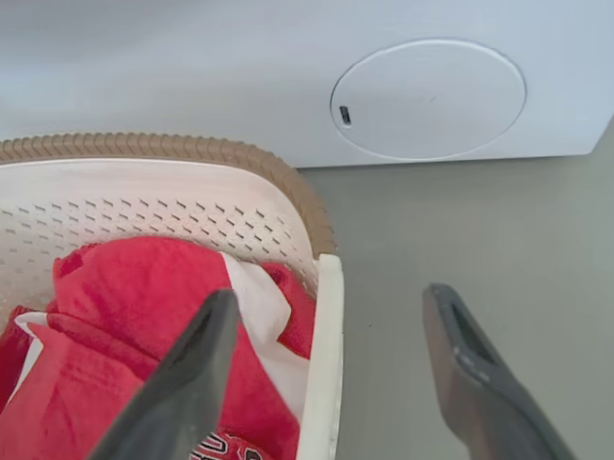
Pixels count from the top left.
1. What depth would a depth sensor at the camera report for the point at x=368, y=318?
12.8 in
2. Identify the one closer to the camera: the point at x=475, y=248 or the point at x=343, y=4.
the point at x=343, y=4
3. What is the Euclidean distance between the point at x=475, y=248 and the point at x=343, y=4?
7.5 in
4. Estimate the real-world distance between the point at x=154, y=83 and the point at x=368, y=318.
8.2 in
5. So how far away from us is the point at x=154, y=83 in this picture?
11.0 in
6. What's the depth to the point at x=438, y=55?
10.3 in
